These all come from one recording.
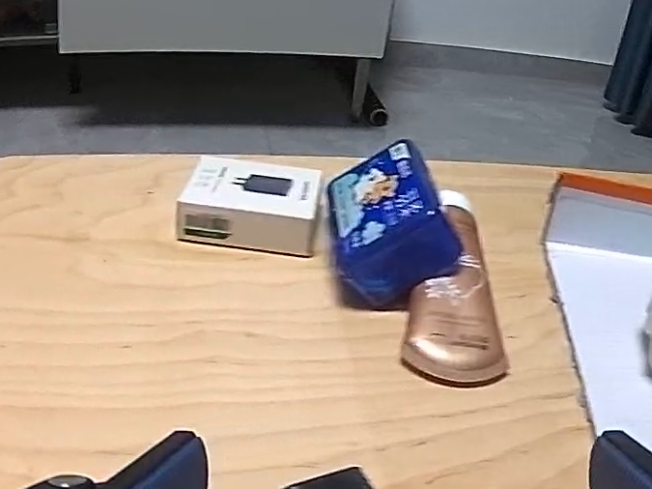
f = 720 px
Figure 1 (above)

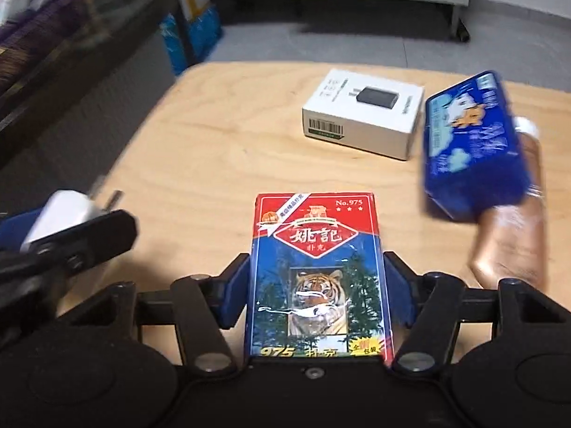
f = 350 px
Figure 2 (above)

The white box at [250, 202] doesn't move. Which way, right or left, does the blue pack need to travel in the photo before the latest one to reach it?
left
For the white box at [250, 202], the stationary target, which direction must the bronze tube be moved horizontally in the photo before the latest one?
left
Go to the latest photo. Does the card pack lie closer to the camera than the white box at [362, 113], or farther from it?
closer
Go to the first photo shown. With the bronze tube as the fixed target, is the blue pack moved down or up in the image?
down
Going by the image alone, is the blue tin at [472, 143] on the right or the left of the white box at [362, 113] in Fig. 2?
right
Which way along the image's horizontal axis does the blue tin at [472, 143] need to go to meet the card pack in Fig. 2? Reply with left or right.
left
